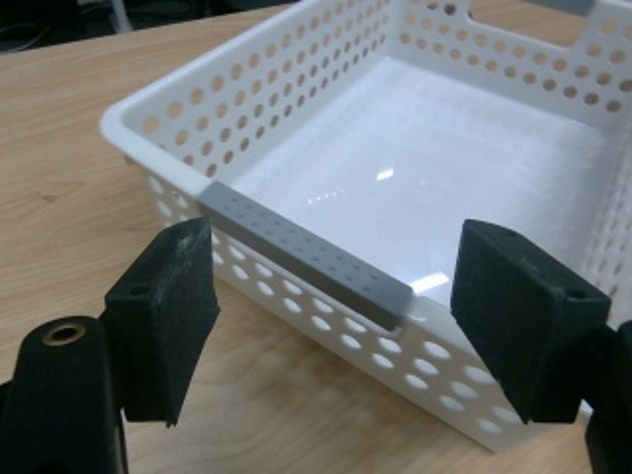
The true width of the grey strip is 15 millimetres.
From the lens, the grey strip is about 134 millimetres away.
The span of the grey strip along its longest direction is 78 millimetres.
